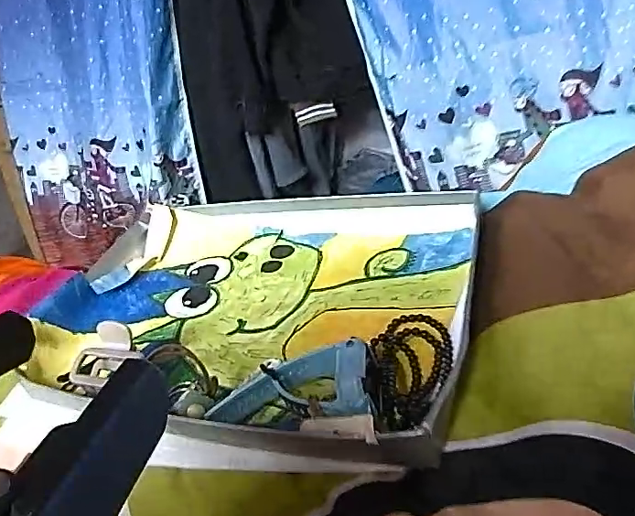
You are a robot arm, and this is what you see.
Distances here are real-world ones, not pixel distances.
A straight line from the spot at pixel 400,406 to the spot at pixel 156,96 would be 965 mm long.
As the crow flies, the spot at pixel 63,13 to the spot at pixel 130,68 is 260 mm.
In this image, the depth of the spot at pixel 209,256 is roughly 538 mm.
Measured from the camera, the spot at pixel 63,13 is 1123 mm away.
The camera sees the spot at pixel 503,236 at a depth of 414 mm.
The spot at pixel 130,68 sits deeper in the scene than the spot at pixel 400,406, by 788 mm.
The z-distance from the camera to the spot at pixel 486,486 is 278 mm.
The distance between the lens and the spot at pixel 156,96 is 1091 mm.
